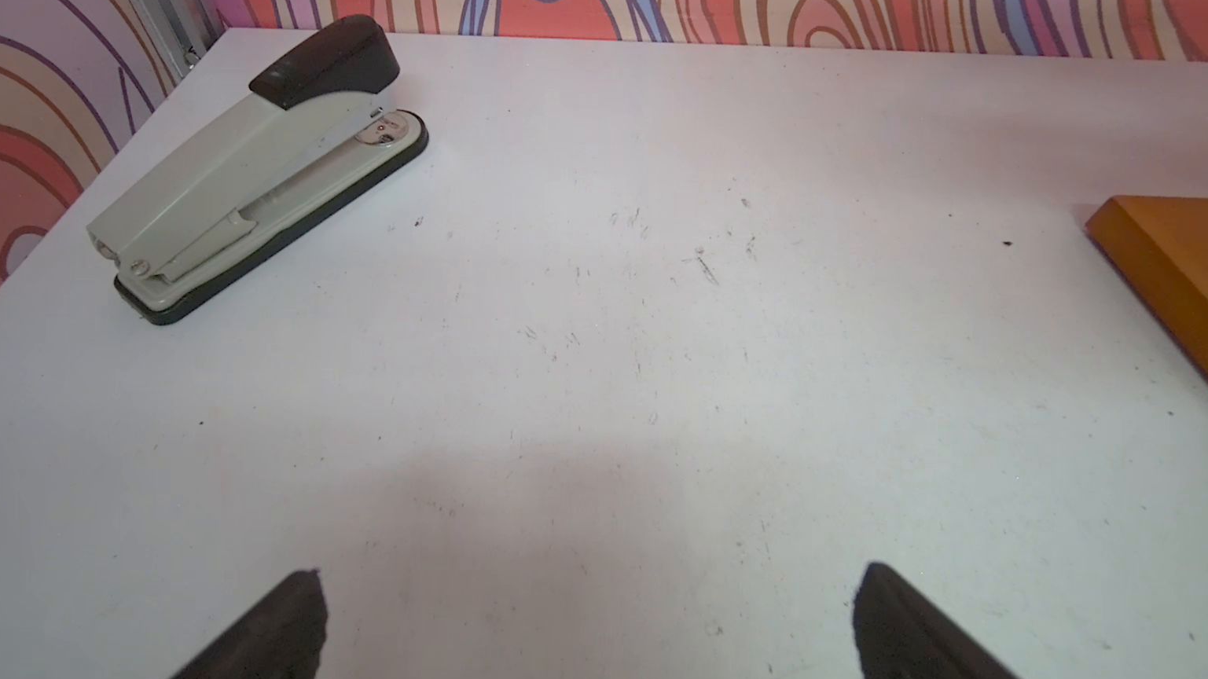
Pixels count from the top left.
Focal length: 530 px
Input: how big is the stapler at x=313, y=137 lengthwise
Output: 14.2 cm
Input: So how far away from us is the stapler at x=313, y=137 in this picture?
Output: 24.0 cm
